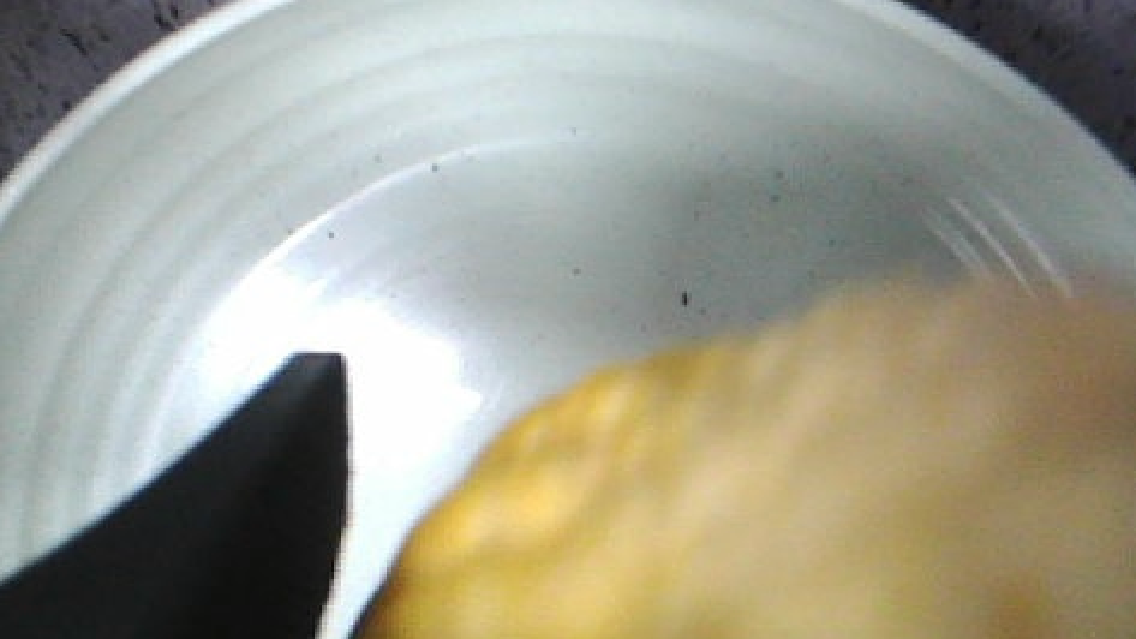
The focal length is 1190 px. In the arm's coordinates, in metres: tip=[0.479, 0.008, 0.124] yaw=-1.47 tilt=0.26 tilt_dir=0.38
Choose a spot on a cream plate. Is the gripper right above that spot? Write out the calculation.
Cream plate: at (486, 164)
Going straight down, the gripper lands at: (601, 441)
Offset right in the image: about -0.021 m
Offset up in the image: about 0.019 m
Image right, in the arm's axes = (cos(yaw), sin(yaw)) = (cos(-1.47), sin(-1.47)) = (0.101, -0.995)
Image up, in the arm's axes = (-sin(yaw), cos(yaw)) = (0.995, 0.101)
Move = offset right * image right + offset up * image up = -0.021 * (0.101, -0.995) + 0.019 * (0.995, 0.101) = (0.017, 0.023) m
Goal = tip + move = (0.479, 0.008) + (0.017, 0.023) = (0.496, 0.031) m
Length of the move = sqrt(0.017^2 + 0.023^2) = 0.029 m
Lined up (within 0.02 m)? 0.029 >= 0.02, so no
